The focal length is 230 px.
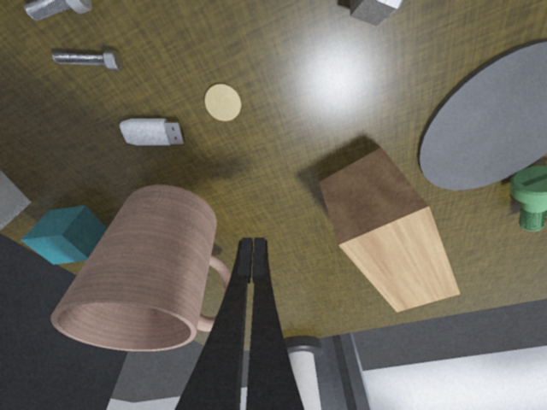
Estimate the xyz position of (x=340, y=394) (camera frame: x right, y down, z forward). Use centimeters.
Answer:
(44.4, 125.2, 153.8)

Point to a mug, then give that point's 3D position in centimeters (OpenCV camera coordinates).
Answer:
(145, 272), at (-7.1, 3.8, 12.9)

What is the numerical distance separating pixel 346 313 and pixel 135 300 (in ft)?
1.079

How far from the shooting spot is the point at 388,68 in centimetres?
13.5

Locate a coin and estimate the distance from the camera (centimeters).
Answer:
(222, 102), 14.1 centimeters

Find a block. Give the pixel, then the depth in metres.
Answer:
(388, 231), 0.134 metres

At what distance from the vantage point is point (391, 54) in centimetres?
13.0

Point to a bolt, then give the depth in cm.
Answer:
[91, 59], 12.0 cm

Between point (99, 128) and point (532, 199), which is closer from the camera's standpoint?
point (99, 128)

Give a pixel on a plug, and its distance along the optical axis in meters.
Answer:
(152, 131), 0.145 meters

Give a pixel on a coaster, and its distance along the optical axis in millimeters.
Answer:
(489, 122), 156 millimeters

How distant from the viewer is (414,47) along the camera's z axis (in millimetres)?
128

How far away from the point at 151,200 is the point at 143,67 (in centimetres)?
8.5

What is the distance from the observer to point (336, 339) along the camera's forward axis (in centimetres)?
135.2

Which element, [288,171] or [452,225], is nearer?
[288,171]

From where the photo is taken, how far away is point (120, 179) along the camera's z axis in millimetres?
178

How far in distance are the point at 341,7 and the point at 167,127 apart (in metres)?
0.116

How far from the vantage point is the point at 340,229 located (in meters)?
0.147

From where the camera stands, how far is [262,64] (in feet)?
0.429

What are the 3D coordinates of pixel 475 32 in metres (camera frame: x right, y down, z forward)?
(0.109, -0.093, 0.125)

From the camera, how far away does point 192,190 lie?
7.41 inches

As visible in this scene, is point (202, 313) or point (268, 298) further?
point (202, 313)

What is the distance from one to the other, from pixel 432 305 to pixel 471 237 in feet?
0.544
